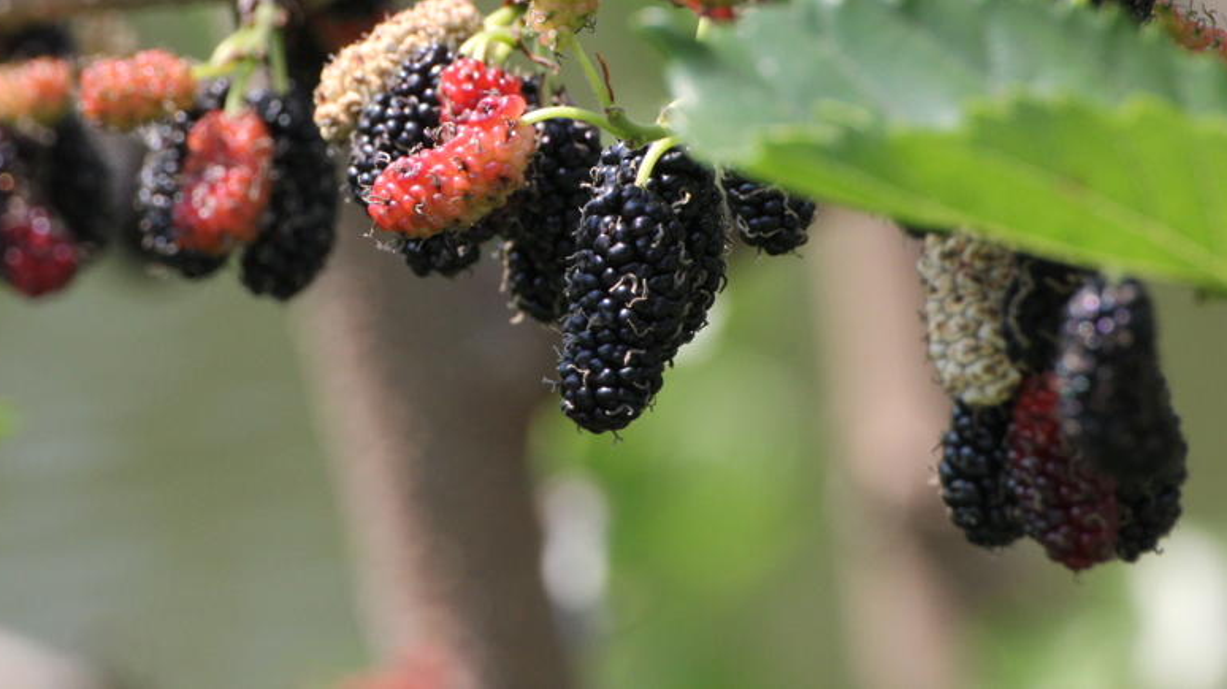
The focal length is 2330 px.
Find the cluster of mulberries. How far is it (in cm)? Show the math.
Location: (544, 198)
Edges: (354, 48), (704, 320)
Span in pixels = sqrt((704 - 354)^2 + (320 - 48)^2) = 443 px
True span ≈ 4.0 cm
Distance = focal length * true span / span in pixels = 2330 * 4.0 / 443 = 21.0 cm
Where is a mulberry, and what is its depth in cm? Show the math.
Location: (622, 296)
Edges: (606, 430), (634, 154)
Span in pixels = sqrt((634 - 606)^2 + (430 - 154)^2) = 277 px
True span ≈ 2.4 cm
Distance = focal length * true span / span in pixels = 2330 * 2.4 / 277 = 20.2 cm
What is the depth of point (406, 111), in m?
0.220
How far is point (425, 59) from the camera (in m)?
0.223
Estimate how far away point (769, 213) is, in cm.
20.8
